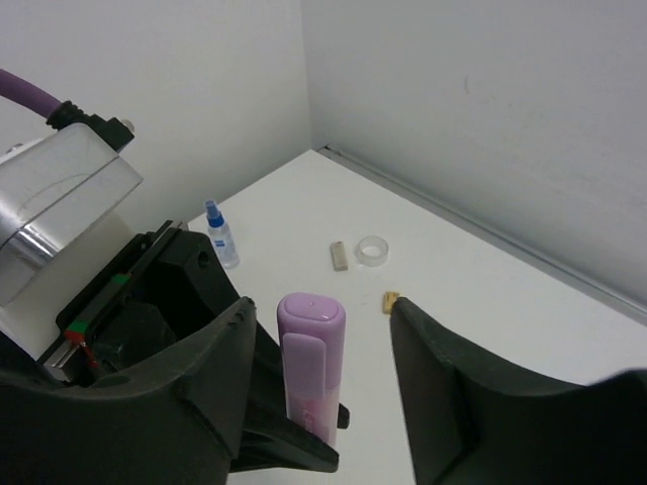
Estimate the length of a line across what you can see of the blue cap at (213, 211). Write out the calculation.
True span ≈ 3.8 cm
Opposite edges: (211, 200), (216, 226)
Span in the image = √((216 − 211)² + (226 − 200)²) = 26 px
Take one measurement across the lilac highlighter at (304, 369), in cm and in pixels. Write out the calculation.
True span ≈ 2.1 cm
Opposite edges: (284, 369), (341, 369)
Span in the image = 341 − 284 = 57 px
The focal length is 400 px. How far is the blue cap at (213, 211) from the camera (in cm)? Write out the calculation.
Depth = focal length × true span ÷ span in the image = 400 × 3.8 ÷ 26 = 58.5 cm
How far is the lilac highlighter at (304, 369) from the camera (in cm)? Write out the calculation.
Depth = focal length × true span ÷ span in the image = 400 × 2.1 ÷ 57 = 14.7 cm
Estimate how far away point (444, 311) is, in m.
0.572
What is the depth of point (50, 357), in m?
0.131
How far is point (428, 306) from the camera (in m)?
0.580
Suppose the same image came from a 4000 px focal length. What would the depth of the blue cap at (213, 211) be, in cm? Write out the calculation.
Depth = focal length × true span ÷ span in the image = 4000 × 3.8 ÷ 26 = 584.6 cm
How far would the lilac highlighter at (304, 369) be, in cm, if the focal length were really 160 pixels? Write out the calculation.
Depth = focal length × true span ÷ span in the image = 160 × 2.1 ÷ 57 = 5.9 cm
